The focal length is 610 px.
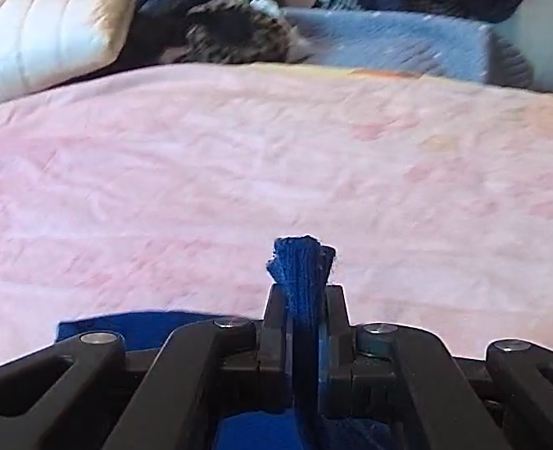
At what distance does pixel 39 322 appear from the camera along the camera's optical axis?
0.35m

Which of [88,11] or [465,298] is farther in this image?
[88,11]

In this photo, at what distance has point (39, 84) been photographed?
756 millimetres

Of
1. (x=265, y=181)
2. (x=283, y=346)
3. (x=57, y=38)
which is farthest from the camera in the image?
(x=57, y=38)

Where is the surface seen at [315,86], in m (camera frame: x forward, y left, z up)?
(0.672, -0.043, 0.154)

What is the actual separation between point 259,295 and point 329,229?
0.262 ft

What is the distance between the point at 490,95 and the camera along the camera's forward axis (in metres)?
0.60

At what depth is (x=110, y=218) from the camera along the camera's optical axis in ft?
1.47

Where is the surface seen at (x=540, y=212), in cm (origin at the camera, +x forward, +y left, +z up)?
(39.7, -18.2, 0.5)

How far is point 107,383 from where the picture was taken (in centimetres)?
8.3

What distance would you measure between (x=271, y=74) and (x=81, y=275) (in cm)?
40.9

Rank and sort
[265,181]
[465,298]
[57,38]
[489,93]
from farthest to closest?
[57,38] → [489,93] → [265,181] → [465,298]

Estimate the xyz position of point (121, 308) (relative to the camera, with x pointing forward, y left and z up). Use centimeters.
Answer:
(35.4, 9.2, -5.1)

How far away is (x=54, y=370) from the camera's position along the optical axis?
0.276 feet

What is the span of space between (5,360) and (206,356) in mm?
280

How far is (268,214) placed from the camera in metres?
0.44

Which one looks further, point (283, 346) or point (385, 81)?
point (385, 81)

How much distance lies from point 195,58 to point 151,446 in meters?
0.78

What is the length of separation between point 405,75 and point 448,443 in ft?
2.14

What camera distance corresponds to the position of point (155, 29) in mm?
879

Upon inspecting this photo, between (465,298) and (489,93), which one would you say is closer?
(465,298)

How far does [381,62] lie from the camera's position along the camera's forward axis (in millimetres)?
872

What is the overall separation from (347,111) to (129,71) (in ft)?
1.01
